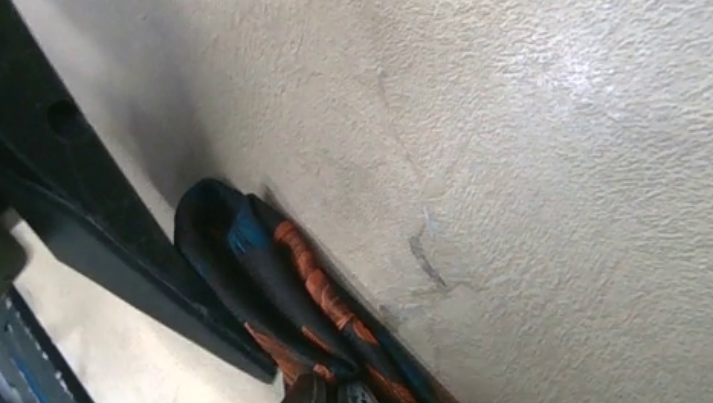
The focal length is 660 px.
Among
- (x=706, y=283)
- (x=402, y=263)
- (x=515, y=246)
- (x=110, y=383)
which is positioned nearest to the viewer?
(x=706, y=283)

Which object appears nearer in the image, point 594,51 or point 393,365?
point 594,51

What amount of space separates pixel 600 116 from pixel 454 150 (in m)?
0.027

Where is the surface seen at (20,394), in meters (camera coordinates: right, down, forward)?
(-0.252, 0.145, 0.486)

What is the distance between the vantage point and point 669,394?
0.097 m

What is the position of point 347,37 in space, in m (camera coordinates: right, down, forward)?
(-0.002, -0.030, 0.121)

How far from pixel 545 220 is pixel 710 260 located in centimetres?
2.4

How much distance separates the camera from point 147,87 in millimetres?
186

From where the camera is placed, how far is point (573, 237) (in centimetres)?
10.0

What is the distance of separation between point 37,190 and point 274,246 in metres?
0.052

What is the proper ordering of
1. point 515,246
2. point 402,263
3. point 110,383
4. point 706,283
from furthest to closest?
point 110,383 → point 402,263 → point 515,246 → point 706,283

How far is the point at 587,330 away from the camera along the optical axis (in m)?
0.104

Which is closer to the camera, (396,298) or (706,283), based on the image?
(706,283)

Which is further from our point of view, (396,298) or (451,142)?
(396,298)

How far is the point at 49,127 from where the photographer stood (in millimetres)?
136

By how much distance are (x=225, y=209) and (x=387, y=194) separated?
2.21 inches

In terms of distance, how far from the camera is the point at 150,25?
0.563ft

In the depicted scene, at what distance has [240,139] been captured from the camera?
15.9cm

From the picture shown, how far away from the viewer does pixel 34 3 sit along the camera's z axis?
0.745 ft

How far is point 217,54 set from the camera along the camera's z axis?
0.154m

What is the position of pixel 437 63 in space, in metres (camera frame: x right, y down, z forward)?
(0.013, -0.022, 0.108)

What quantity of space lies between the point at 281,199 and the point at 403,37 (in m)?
0.057
